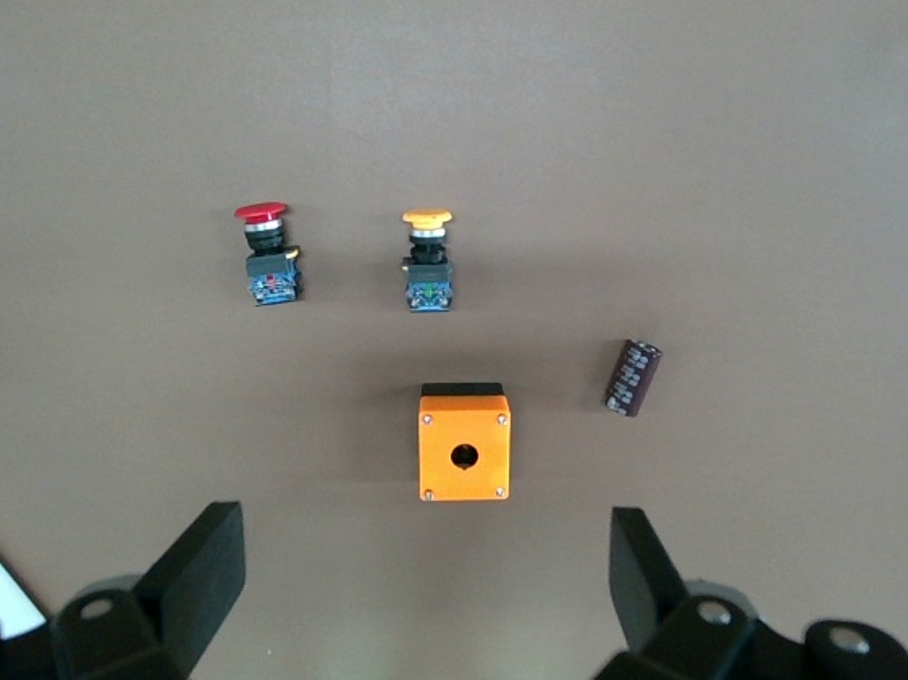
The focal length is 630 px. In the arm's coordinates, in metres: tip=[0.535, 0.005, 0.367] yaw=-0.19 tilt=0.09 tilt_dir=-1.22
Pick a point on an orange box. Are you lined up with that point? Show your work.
Orange box: at (466, 443)
Spot straight below the gripper: (436, 288)
Error right in the picture: about 0.021 m
Error up in the picture: about -0.122 m
Picture right, in the arm's axes = (cos(yaw), sin(yaw)) = (cos(-0.19), sin(-0.19)) = (0.982, -0.189)
Picture up, in the arm's axes = (-sin(yaw), cos(yaw)) = (0.189, 0.982)
Move = error right * picture right + error up * picture up = 0.021 * (0.982, -0.189) + (-0.122) * (0.189, 0.982) = (-0.002, -0.124) m
New position = tip + move = (0.535, 0.005) + (-0.002, -0.124) = (0.533, -0.119) m
Length of the move = sqrt((-0.002)^2 + (-0.124)^2) = 0.124 m
Lined up (within 0.02 m)? 0.124 >= 0.02, so no
